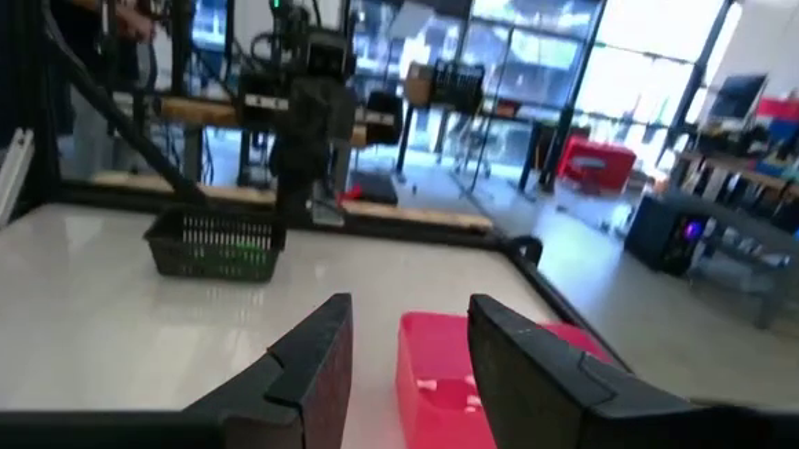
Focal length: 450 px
From the fingertips, the distance to the pink bin at [451, 444] comes to 24.2cm.
